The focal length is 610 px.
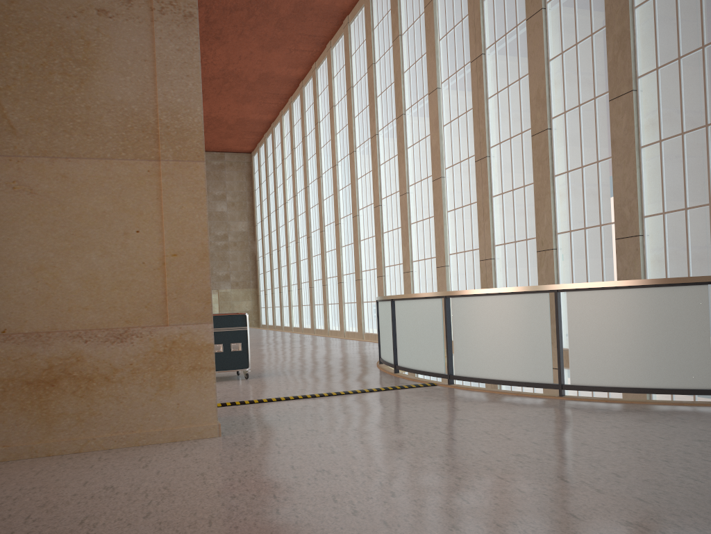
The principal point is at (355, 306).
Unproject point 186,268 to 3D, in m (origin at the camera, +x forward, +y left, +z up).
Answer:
(7.77, 2.14, 0.49)

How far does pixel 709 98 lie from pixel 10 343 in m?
13.8

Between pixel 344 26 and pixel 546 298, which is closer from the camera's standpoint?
pixel 546 298

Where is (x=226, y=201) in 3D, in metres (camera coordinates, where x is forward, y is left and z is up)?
(61.32, 12.86, 10.50)

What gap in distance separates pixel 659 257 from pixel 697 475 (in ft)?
34.2

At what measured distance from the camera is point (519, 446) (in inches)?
261

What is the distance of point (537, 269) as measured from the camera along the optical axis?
1892 centimetres

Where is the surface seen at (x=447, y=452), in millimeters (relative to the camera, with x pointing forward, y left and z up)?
(6478, -970, -1533)

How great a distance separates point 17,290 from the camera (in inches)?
282

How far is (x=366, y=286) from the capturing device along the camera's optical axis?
108 feet

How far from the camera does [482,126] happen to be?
69.5 ft

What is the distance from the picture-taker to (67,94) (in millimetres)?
7364

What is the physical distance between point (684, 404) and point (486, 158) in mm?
14131

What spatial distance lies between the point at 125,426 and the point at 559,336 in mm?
6420

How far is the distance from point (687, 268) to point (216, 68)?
34.2 meters

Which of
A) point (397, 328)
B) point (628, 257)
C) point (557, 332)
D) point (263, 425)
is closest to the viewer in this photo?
point (263, 425)

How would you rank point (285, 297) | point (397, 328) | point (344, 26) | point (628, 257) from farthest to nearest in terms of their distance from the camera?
1. point (285, 297)
2. point (344, 26)
3. point (628, 257)
4. point (397, 328)

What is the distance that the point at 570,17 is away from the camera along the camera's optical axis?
17.0 meters

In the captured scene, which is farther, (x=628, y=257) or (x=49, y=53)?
(x=628, y=257)

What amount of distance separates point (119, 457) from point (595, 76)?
49.4 ft

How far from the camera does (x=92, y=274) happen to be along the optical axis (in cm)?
743

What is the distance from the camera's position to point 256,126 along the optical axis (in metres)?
53.0

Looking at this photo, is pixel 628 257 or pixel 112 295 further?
pixel 628 257
